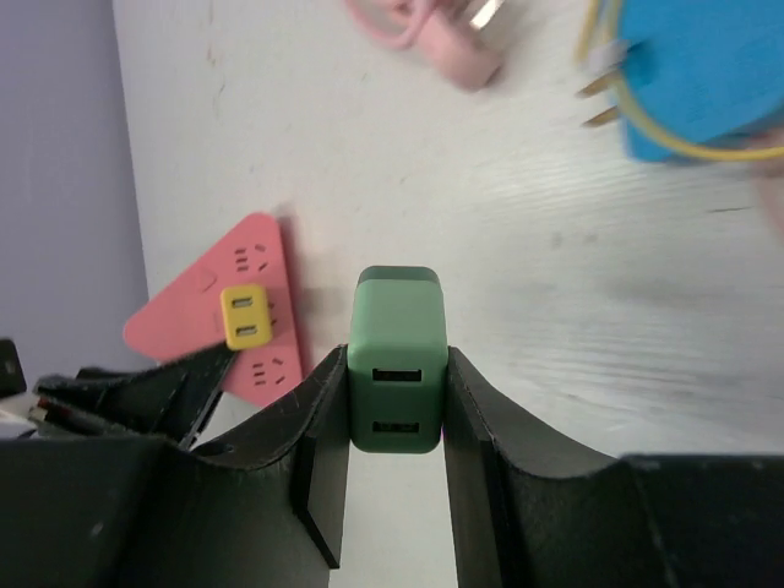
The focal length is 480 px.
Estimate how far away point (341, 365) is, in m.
0.127
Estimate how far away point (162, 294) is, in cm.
33.4
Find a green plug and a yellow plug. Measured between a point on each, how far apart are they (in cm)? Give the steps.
Green plug: pixel (398, 354), depth ≈ 12.4 cm
Yellow plug: pixel (243, 303), depth ≈ 30.9 cm
Gap in the image plane ≈ 10.2 cm
Depth gap = 30.9 - 12.4 = 18.5 cm
Total distance = √(gap in the image plane² + depth gap²) = √(10.2² + 18.5²) = 21.1 cm
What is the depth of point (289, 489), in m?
0.071
